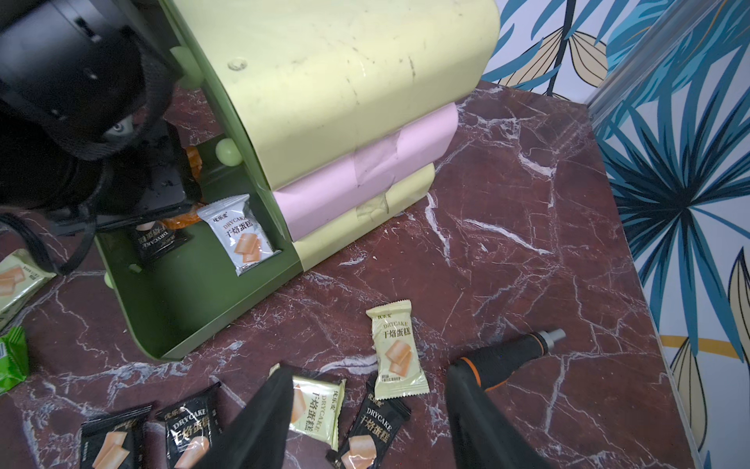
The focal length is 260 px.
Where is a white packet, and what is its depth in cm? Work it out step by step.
Location: (227, 215)
Endpoints: (220, 200), (258, 263)
Size in the image = sqrt((258 - 220)^2 + (263 - 200)^2) = 74 px
Real size: about 7.9 cm
Distance from the camera = focal length * real size / size in the image = 260 * 7.9 / 74 = 27.8 cm
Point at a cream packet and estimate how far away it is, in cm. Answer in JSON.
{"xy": [402, 380], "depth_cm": 26.8}
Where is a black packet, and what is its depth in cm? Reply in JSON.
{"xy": [110, 434], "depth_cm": 23.1}
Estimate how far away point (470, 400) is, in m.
0.076
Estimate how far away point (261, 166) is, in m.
0.151
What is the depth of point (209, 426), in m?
0.236
